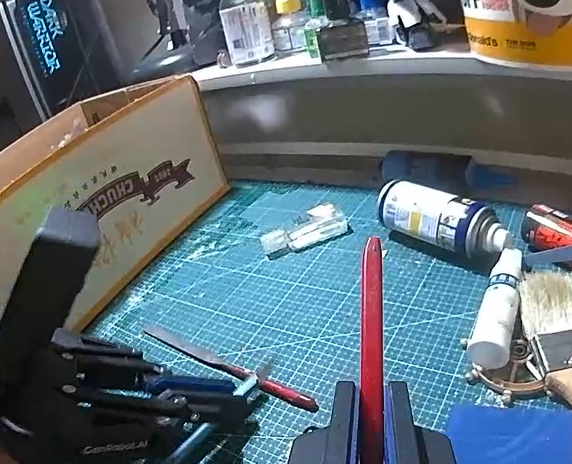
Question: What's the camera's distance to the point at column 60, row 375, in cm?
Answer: approx. 19.2 centimetres

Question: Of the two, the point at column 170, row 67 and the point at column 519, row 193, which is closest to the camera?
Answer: the point at column 519, row 193

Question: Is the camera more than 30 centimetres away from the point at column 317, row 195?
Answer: yep

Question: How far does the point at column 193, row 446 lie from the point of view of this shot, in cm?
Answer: approx. 25.9 centimetres

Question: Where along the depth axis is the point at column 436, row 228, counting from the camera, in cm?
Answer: approx. 32.7 centimetres

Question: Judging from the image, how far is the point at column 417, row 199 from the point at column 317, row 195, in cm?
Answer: approx. 15.8 centimetres

